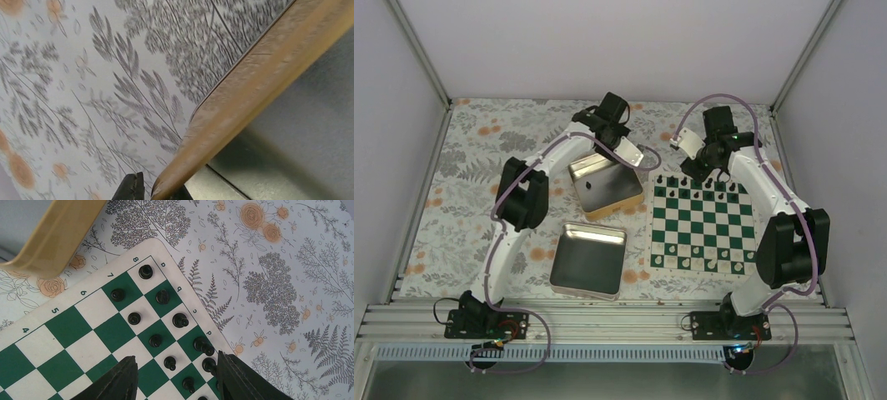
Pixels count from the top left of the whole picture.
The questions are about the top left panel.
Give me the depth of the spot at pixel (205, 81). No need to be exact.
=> Somewhere near 0.15 m.
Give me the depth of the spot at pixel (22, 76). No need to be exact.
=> Somewhere near 0.23 m.
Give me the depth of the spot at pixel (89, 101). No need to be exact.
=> Somewhere near 0.20 m.
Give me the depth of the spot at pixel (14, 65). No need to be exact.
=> Somewhere near 0.23 m.
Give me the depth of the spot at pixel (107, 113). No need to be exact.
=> Somewhere near 0.20 m.
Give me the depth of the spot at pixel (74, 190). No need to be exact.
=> Somewhere near 0.25 m.
